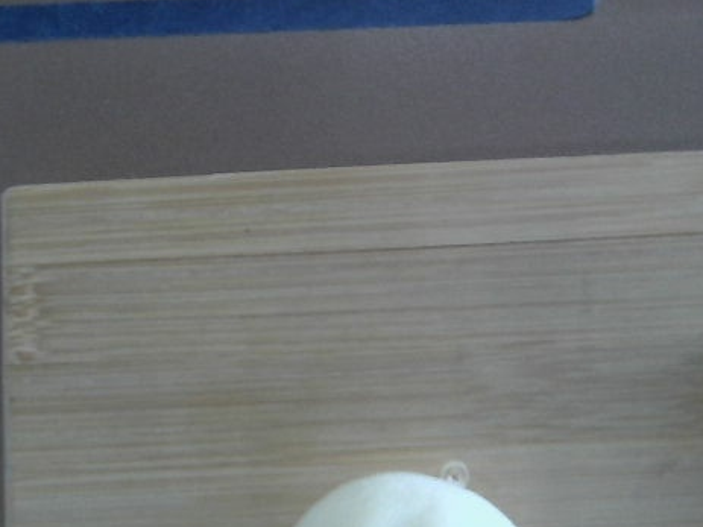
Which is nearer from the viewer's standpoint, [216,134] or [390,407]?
[390,407]

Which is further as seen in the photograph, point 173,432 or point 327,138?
point 327,138

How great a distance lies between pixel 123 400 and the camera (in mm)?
159

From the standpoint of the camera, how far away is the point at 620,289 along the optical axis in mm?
163

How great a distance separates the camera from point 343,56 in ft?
0.601

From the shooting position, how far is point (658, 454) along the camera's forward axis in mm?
160

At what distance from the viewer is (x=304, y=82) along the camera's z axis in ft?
0.598

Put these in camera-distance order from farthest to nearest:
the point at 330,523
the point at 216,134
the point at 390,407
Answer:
1. the point at 216,134
2. the point at 390,407
3. the point at 330,523

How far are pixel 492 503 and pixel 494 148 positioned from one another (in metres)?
0.087

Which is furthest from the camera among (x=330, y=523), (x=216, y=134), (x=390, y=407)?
(x=216, y=134)

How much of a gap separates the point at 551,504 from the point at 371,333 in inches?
2.20

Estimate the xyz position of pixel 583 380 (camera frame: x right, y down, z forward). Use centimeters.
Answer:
(5.3, 2.7, 16.1)

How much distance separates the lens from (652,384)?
0.530 ft

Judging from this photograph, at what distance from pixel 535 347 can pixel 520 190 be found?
0.036 meters

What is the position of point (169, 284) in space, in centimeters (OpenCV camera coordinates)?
(-4.2, 0.5, 16.1)

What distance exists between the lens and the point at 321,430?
15.9 centimetres

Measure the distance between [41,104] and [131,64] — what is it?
0.083 feet

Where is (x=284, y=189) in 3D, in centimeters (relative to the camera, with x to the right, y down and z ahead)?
(-1.6, -1.7, 16.4)

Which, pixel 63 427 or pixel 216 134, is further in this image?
pixel 216 134

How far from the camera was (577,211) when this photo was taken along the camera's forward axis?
0.165 m

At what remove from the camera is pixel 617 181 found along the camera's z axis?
0.166 m

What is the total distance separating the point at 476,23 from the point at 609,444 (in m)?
0.109

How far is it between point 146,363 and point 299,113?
0.074 m
